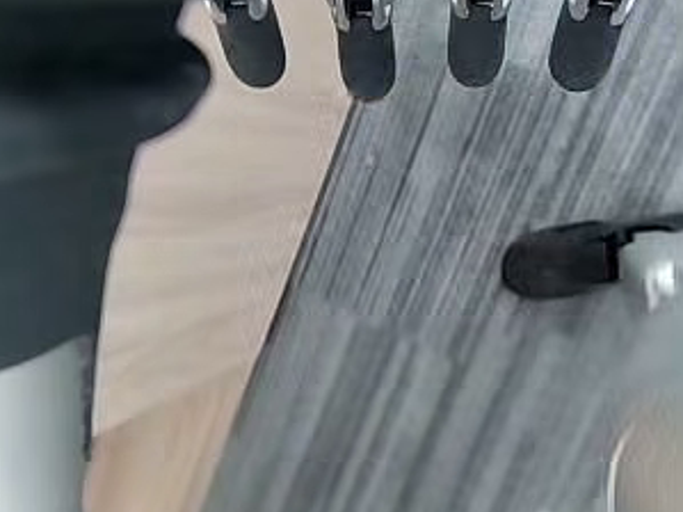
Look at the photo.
Q: Estimate how far from the lens the point at (410, 346) is. Give it in cm. Just the number.
A: 69.8
Q: Estimate how far from the lens the point at (213, 398) is. Give it in cm. Just the number.
A: 69.8
Q: Estimate how far from the lens the point at (362, 129) is. Give it in cm. Just the number.
A: 67.7
